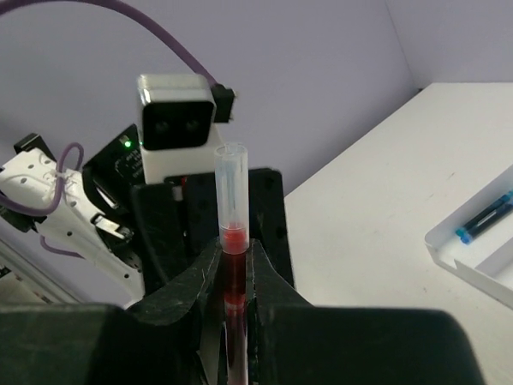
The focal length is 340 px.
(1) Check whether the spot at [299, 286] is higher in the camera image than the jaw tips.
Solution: No.
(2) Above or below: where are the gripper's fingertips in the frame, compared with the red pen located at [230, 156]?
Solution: Below.
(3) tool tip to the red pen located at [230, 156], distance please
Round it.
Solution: About 2in.
